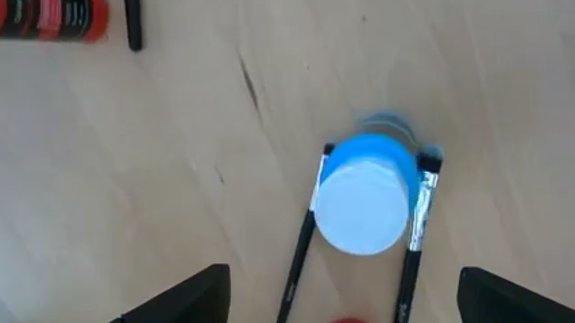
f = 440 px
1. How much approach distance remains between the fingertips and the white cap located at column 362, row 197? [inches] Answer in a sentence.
Looking down the gripper's axis, the fingertips are behind the white cap located at column 362, row 197 by 0.8in.
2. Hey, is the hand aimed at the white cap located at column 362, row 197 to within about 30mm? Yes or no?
Yes
